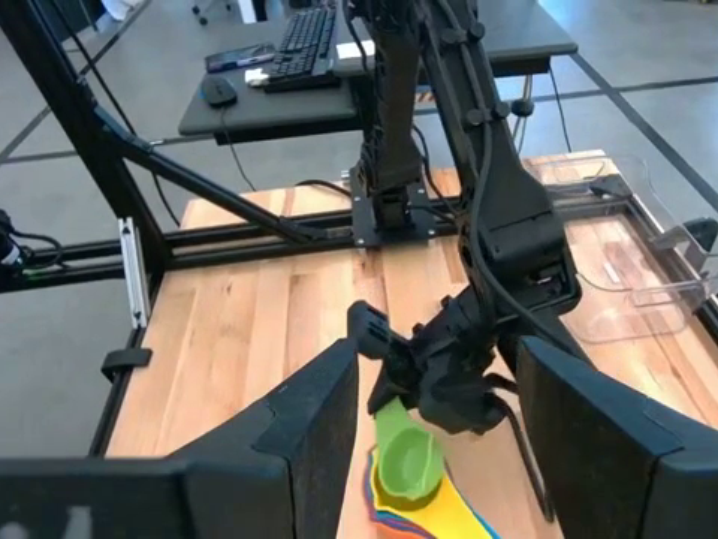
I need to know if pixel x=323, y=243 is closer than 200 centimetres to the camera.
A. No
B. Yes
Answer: B.
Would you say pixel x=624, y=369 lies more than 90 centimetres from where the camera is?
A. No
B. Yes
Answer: A.
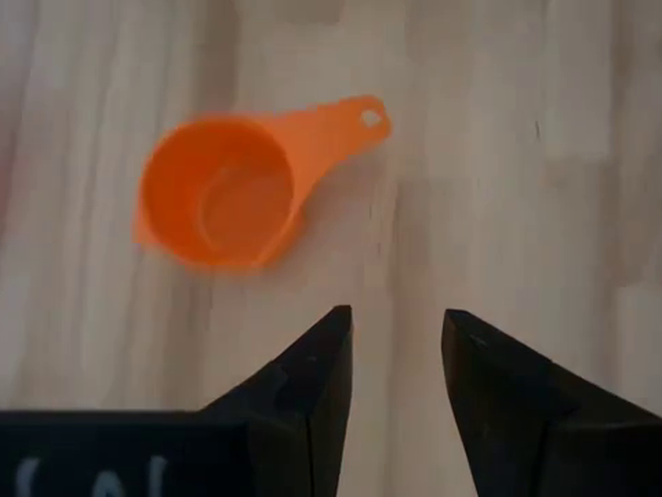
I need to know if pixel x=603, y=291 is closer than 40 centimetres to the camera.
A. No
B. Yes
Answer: B.
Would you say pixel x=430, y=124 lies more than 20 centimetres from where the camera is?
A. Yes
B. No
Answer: A.
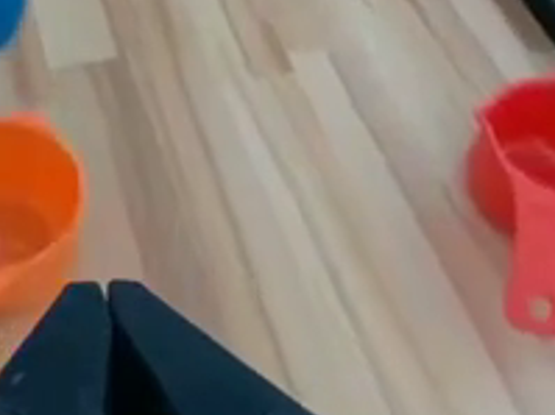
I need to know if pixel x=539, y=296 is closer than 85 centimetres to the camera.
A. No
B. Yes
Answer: B.
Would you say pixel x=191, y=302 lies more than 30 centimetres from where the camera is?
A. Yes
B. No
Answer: A.
